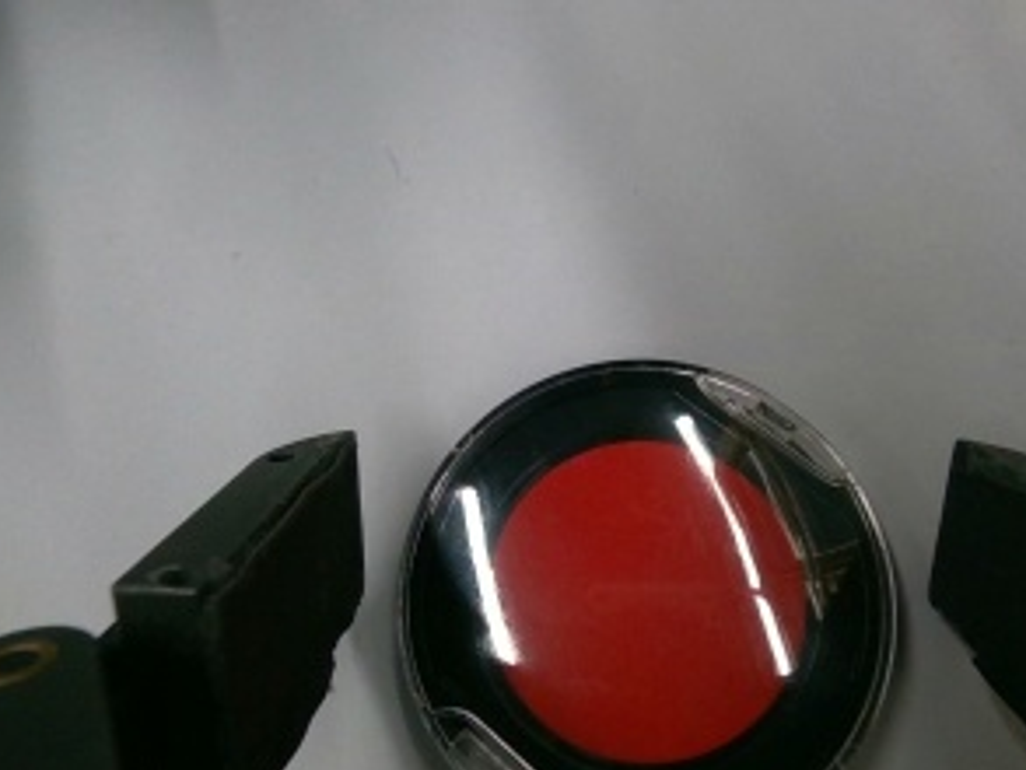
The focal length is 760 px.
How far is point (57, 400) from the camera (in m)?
0.12
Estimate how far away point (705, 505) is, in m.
0.10
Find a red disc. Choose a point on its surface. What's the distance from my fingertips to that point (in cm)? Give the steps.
Where the fingertips would meet: at (632, 478), depth ≈ 11.2 cm
Red disc: at (649, 568), depth ≈ 9.6 cm
Forward = object depth - fingertip depth = 9.6 - 11.2 = -1.6 cm
Right of the fingertips ≈ 0.1 cm
Down from the fingertips ≈ 1.0 cm
Distance = sqrt(forward^2 + right^2 + down^2) = sqrt((-1.6)^2 + 0.1^2 + 1.0^2) = 1.9 cm
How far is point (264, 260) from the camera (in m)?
0.12
